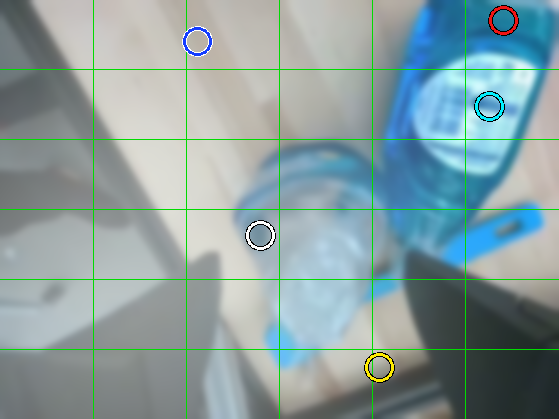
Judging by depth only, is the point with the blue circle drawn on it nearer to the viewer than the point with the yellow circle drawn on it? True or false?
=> True
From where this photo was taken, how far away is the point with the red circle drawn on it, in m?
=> About 0.180 metres
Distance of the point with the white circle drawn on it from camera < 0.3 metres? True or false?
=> True
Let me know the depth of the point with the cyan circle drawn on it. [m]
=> About 0.192 metres
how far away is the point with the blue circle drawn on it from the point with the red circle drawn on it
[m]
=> About 0.168 metres
